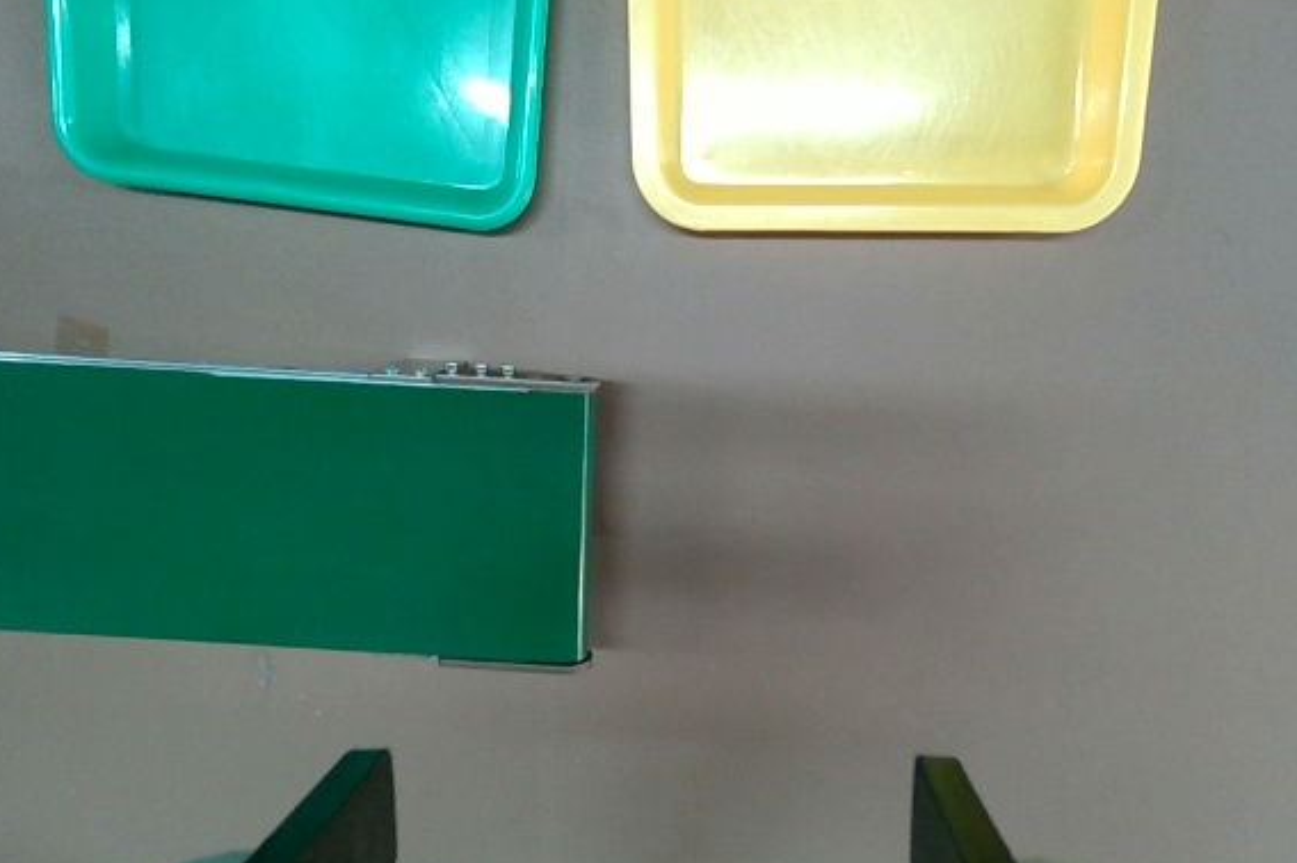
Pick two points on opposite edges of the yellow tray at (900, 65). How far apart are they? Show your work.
Real size ≈ 26.4 cm
Edges: (631, 68), (1147, 68)
Size in the image = 1147 - 631 = 516 px
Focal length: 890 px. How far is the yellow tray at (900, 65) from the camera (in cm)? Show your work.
Depth = focal length · real size / size in the image = 890 · 26.4 / 516 = 45.5 cm
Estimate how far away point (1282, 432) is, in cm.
51.6
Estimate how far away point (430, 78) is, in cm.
47.2
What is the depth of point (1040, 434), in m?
0.518
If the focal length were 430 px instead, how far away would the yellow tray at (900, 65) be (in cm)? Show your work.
Depth = focal length · real size / size in the image = 430 · 26.4 / 516 = 22.0 cm
